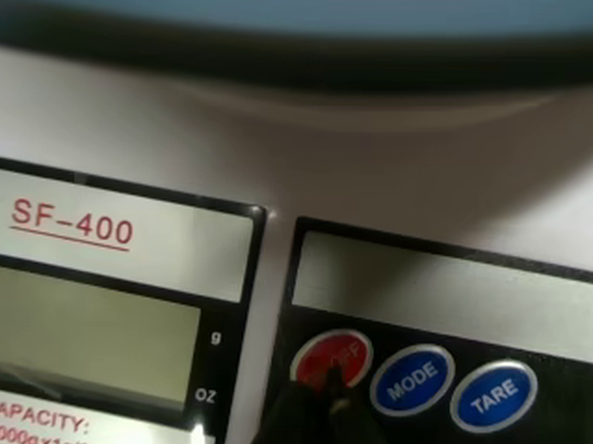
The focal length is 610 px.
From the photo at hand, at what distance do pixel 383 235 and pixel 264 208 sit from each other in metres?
0.021

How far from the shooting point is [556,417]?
10.2 centimetres

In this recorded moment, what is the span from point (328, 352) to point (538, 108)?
2.19 inches

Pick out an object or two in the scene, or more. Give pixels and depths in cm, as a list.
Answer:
- MODE button [411, 378]: 10.4 cm
- red button [331, 355]: 10.6 cm

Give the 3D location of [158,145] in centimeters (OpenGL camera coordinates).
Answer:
(-2.4, 1.3, -10.8)

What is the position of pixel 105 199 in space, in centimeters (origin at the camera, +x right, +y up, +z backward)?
(-3.4, 0.4, -10.9)

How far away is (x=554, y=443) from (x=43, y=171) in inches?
3.99

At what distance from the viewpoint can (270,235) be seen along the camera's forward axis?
0.106m

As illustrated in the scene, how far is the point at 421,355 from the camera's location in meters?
0.104

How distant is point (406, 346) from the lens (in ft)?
0.342

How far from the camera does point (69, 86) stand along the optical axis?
0.109 m

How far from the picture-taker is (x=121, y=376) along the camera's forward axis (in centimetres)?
11.0

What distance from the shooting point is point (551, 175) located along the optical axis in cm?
10.1

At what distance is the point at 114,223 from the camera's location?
10.9cm

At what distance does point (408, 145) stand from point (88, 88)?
0.058 meters
